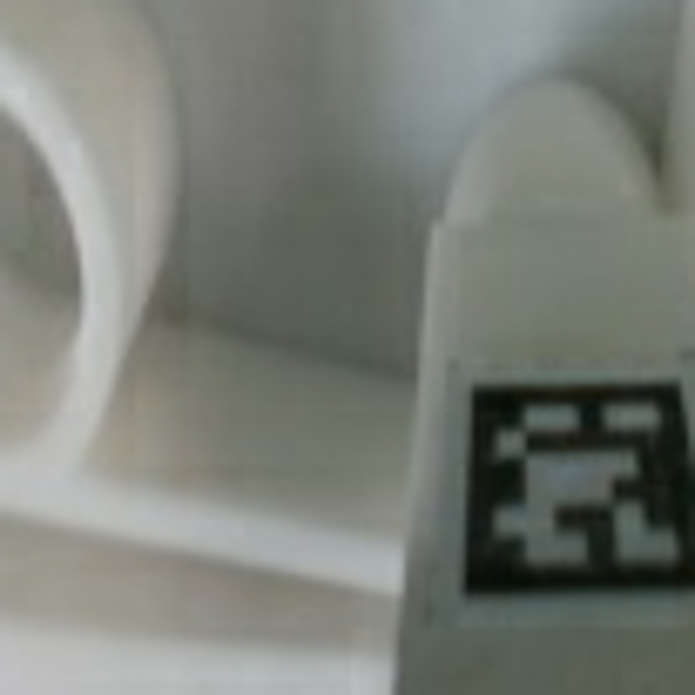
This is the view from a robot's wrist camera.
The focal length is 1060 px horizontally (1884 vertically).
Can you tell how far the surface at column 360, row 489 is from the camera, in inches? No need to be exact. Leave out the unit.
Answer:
6
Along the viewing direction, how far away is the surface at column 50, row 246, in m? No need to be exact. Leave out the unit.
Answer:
0.15
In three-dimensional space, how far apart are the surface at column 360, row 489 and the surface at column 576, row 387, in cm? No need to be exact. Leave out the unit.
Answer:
6
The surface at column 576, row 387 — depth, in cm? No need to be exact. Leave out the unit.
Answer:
9
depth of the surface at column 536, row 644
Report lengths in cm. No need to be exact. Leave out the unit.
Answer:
7
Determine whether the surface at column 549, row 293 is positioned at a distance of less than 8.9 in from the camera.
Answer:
yes
